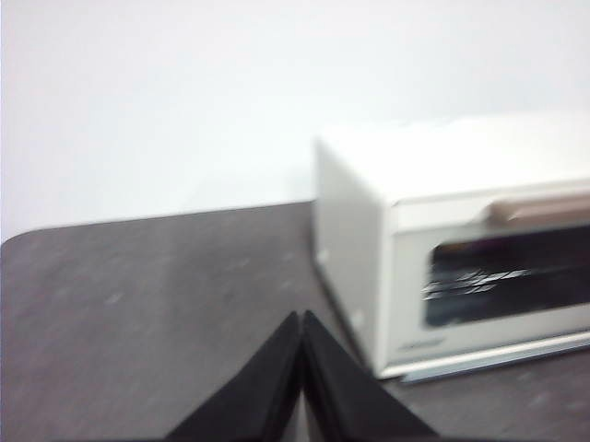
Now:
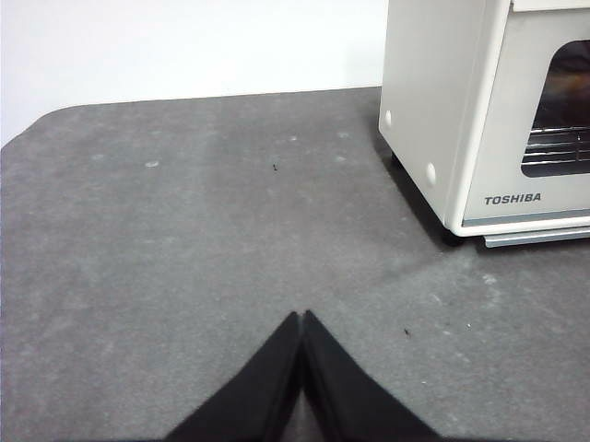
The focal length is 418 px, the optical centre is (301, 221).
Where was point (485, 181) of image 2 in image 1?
[397, 335]
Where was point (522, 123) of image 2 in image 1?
[415, 296]
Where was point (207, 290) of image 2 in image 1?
hidden
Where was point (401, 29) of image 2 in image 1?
[329, 196]
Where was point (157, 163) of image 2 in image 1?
[119, 297]
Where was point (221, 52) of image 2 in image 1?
[177, 178]
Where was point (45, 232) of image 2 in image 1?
[19, 384]
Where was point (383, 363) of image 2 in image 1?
out of view
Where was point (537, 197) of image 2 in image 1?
[438, 343]
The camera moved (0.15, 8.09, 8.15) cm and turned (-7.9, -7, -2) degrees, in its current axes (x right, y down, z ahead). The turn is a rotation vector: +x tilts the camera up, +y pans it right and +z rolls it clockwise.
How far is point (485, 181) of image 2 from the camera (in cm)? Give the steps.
In image 1: (397, 335)
Lens distortion: small
With the camera's turn undone = (397, 335) rotated by (7.9, 7, 2) degrees = (446, 282)
Disparity in y = 282 - 181 = 101 px
Pixels from centre = 282 - 221 = 61 px
Depth = (focal length * move down - pixels from centre * move ahead) / disparity = (418 * 8.09 - 61 * 8.15) / 101 = (3381.62 - 497.15) / 101 = 2884.47 / 101 = 28.6 cm
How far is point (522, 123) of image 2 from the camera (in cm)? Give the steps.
In image 1: (415, 296)
Lens distortion: small
With the camera's turn undone = (415, 296) rotated by (7.9, 7, 2) degrees = (468, 244)
Disparity in y = 244 - 123 = 121 px
Pixels from centre = 244 - 221 = 23 px
Depth = (focal length * move down - pixels from centre * move ahead) / disparity = (418 * 8.09 - 23 * 8.15) / 121 = (3381.62 - 187.45) / 121 = 3194.17 / 121 = 26.4 cm
